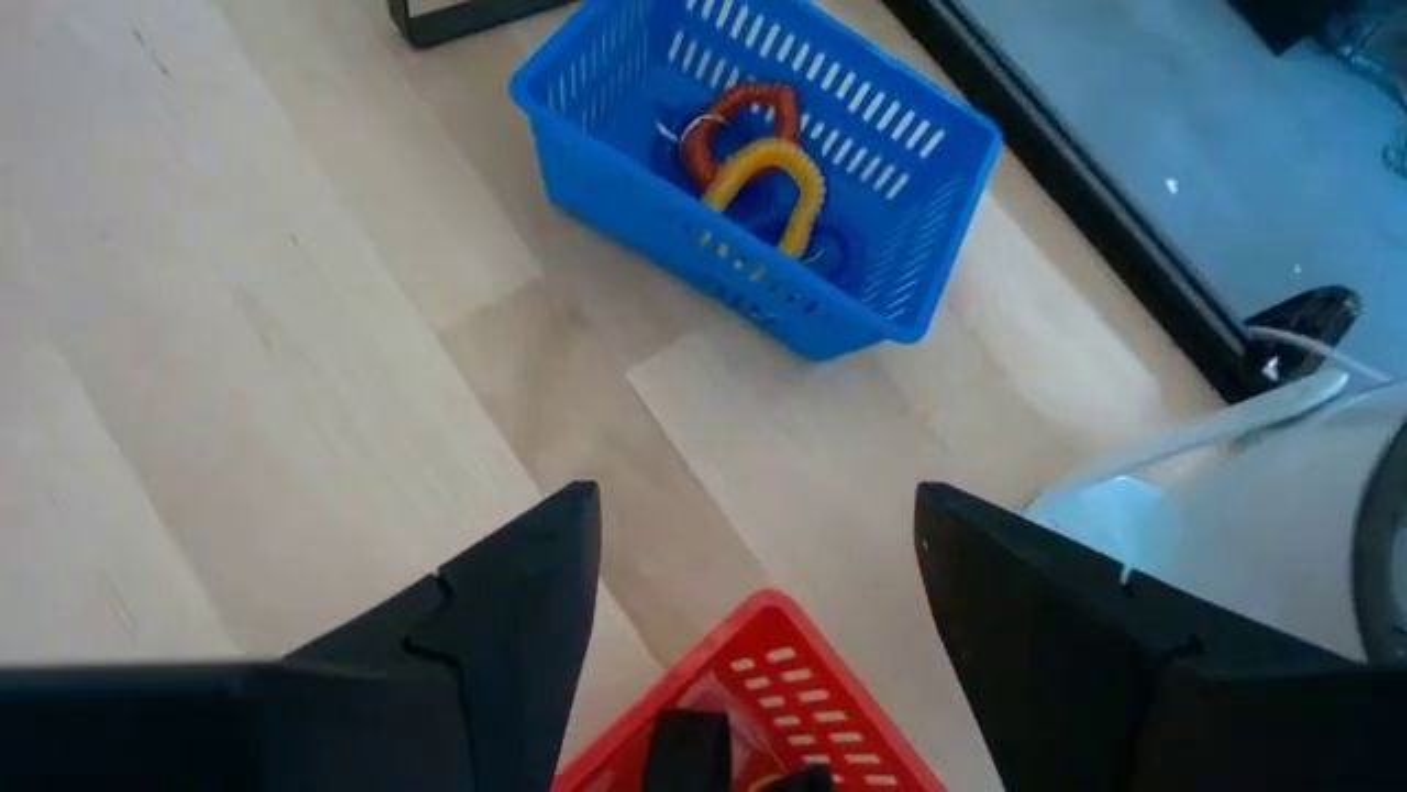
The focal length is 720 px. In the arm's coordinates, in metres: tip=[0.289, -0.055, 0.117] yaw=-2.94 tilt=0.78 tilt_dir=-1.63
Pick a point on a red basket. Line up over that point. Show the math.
Red basket: pixel (748, 705)
Going straight down, the gripper lands at: (628, 605)
Gap right in the picture ≈ 0.039 m
Gap up in the picture ≈ -0.029 m
Picture right, in the arm's axes = (cos(yaw), sin(yaw)) = (cos(-2.94), sin(-2.94)) = (-0.980, -0.200)
Picture up, in the arm's axes = (-sin(yaw), cos(yaw)) = (0.200, -0.980)
Move = gap right × picture right + gap up × picture up = 0.039 × (-0.980, -0.200) + (-0.029) × (0.200, -0.980) = (-0.044, 0.021) m
New position = tip + move = (0.289, -0.055) + (-0.044, 0.021) = (0.245, -0.034) m
Length of the move = √((-0.044)² + 0.021²) = 0.049 m
Lined up before moving (within 0.02 m)? 0.049 ≥ 0.02, so no
